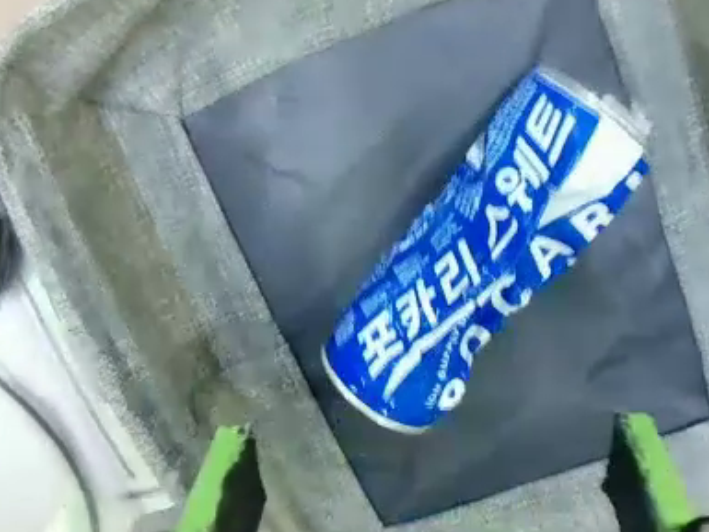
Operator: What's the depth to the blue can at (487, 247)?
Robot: 211 mm
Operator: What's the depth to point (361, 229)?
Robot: 252 mm
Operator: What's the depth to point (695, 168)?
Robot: 227 mm
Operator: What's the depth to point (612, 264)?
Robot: 246 mm
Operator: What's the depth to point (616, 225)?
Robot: 240 mm
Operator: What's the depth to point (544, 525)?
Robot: 283 mm
